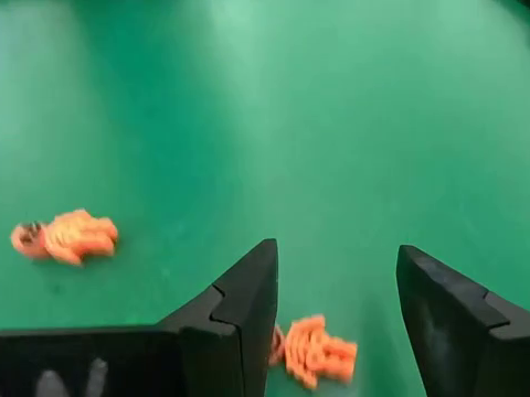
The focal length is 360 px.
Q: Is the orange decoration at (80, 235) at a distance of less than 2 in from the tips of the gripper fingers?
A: No.
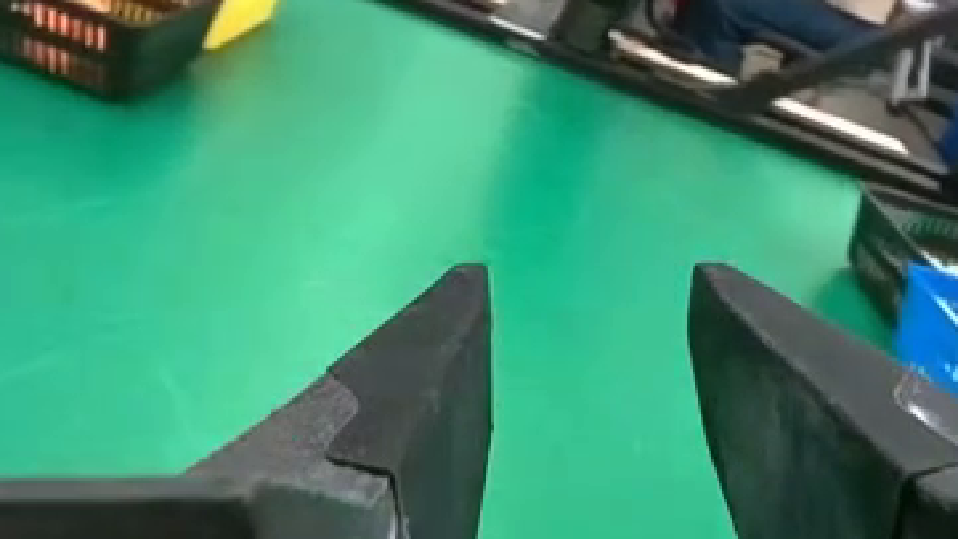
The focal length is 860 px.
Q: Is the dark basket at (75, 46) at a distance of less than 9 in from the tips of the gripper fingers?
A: No.
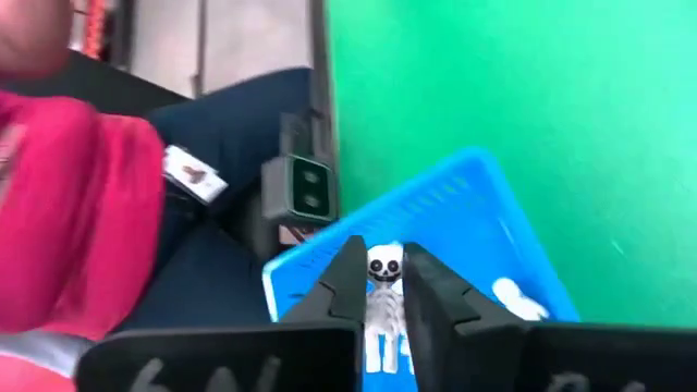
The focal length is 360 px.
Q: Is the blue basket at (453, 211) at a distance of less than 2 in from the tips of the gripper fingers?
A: No.
